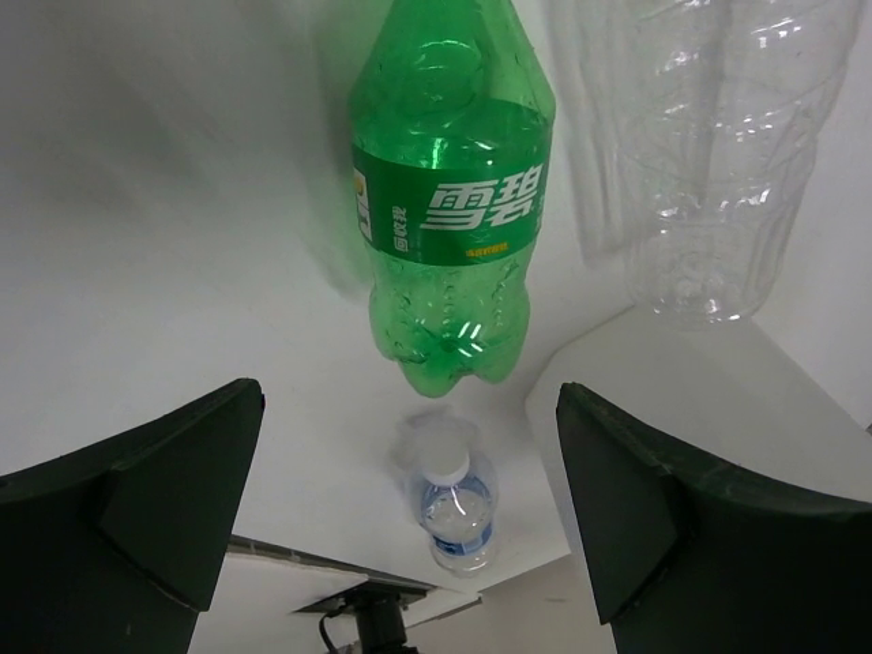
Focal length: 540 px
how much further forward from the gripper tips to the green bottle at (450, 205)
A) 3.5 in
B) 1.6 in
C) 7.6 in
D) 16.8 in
B)
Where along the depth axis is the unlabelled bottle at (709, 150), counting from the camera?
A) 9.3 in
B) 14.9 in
A)
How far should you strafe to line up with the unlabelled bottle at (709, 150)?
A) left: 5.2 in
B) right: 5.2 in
B)
